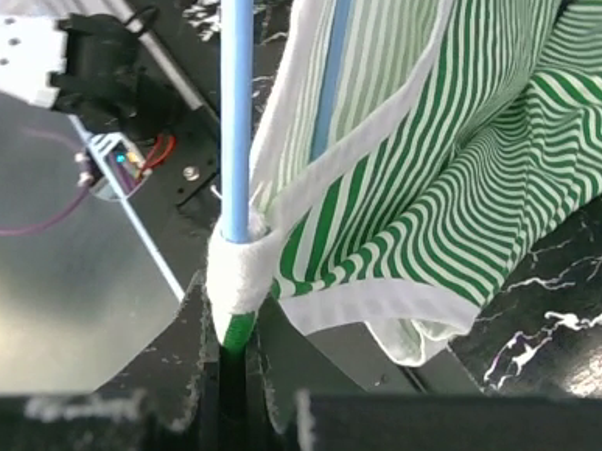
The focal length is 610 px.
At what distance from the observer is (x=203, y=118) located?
1.912ft

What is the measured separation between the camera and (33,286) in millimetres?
634

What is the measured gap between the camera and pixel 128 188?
606 mm

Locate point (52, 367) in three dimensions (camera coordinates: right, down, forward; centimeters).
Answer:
(-25.5, 14.6, 60.5)

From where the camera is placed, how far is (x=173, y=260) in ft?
1.869

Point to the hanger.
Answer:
(238,28)

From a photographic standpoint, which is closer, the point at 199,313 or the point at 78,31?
the point at 199,313

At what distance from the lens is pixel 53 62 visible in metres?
0.458

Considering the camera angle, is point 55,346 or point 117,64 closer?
point 117,64

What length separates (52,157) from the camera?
656 mm

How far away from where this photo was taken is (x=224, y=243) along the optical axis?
3.86 inches

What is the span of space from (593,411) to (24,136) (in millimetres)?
738

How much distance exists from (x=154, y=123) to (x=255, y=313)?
48.7cm

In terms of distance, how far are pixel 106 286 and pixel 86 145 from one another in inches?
6.28

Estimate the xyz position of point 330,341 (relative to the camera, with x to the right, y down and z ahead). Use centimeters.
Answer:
(2.3, 9.4, 50.3)

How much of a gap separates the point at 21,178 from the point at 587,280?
57.5 cm

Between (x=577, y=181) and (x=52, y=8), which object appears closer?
(x=577, y=181)

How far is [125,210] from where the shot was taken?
0.604 m
